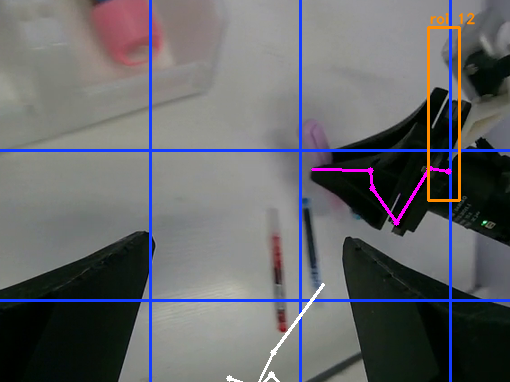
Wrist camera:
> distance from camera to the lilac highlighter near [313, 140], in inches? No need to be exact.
13
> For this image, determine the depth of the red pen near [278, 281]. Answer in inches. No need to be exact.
15
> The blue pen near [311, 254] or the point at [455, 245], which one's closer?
blue pen near [311, 254]
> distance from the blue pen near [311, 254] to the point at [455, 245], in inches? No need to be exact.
16
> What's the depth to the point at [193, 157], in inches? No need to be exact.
13
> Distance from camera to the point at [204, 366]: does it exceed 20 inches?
Nope.
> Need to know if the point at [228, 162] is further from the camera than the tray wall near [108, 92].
Yep.
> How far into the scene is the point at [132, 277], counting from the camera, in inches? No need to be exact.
5
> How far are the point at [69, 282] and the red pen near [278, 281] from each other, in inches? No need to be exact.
12
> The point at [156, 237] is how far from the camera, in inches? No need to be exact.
12
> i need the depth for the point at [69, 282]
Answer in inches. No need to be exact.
4
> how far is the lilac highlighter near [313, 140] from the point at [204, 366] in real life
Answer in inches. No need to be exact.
9
